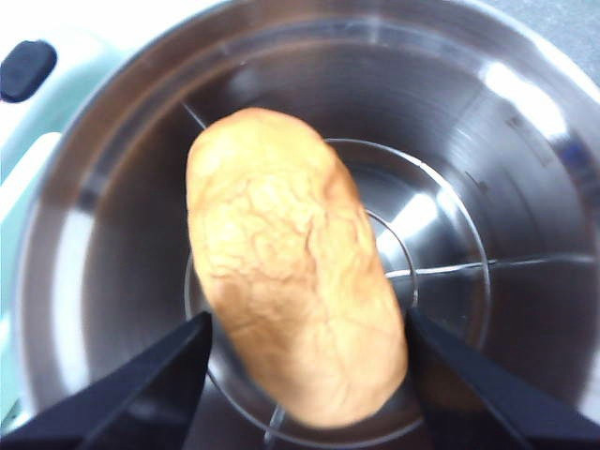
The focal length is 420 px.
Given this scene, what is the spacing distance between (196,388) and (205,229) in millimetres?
41

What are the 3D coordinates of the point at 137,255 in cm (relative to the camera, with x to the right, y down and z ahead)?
(-5.8, 1.1, 14.4)

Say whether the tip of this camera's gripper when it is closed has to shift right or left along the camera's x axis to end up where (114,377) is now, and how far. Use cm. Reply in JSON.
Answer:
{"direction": "left", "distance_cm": 4.0}

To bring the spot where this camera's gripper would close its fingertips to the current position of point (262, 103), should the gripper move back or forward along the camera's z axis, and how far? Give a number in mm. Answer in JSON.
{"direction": "forward", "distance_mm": 19}

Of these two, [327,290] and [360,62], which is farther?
[360,62]

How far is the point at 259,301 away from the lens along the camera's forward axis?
0.106 meters

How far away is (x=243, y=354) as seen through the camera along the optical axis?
0.110 m

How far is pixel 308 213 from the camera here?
0.104 meters

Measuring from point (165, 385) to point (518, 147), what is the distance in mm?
112

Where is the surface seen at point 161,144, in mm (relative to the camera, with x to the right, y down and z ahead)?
(-46, -25, 134)

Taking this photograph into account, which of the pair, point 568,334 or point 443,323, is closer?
point 568,334

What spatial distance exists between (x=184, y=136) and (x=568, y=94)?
0.360 ft

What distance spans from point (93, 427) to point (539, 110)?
0.406 ft

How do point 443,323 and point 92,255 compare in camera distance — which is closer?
point 92,255

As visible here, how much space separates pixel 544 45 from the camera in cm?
10.4

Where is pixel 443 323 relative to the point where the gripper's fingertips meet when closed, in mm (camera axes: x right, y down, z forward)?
(57, 13, 56)

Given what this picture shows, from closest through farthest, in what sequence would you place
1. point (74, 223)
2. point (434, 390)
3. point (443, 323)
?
point (434, 390), point (74, 223), point (443, 323)

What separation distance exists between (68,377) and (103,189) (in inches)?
2.08

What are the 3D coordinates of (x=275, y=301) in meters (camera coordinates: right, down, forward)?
(-0.008, 0.019, 0.105)

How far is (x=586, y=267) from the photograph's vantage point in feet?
0.377

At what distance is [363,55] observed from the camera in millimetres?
130

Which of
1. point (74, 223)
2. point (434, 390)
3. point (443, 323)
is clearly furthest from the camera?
point (443, 323)

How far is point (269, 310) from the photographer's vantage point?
0.347 feet

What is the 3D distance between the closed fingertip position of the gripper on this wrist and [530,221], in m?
0.074

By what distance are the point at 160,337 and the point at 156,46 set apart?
0.097m

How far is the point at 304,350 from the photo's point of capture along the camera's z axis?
105mm

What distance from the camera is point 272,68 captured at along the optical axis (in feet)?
0.435
